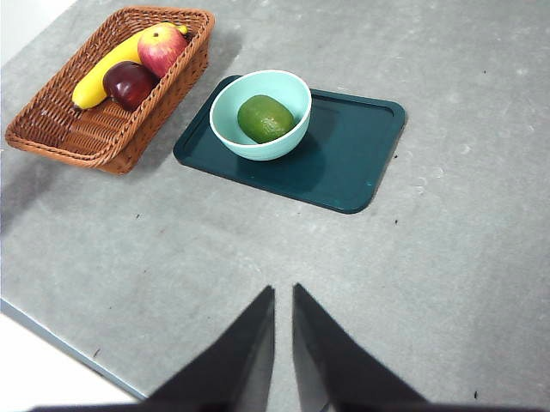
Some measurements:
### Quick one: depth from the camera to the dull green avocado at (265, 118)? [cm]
43.9

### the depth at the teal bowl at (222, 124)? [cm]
45.8

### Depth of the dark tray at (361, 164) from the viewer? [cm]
44.3

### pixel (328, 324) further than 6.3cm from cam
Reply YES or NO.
YES

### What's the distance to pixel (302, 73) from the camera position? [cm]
55.1

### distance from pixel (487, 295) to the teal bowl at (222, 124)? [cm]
32.7

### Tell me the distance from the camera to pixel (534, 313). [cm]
33.0

